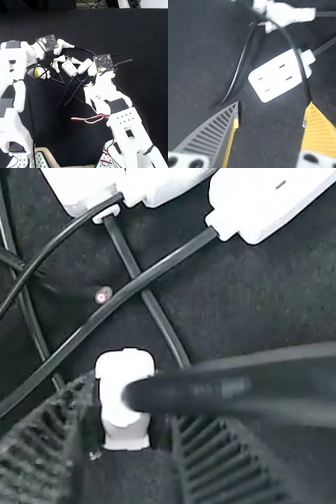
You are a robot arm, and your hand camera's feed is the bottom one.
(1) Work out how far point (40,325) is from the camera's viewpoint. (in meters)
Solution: roughly 0.198 m
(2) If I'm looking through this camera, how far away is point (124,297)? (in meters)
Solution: roughly 0.193 m
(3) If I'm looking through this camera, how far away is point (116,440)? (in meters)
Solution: roughly 0.125 m
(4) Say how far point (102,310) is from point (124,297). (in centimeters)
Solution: roughly 1.0 cm
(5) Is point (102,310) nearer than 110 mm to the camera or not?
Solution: no
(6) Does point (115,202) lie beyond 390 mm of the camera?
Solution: no
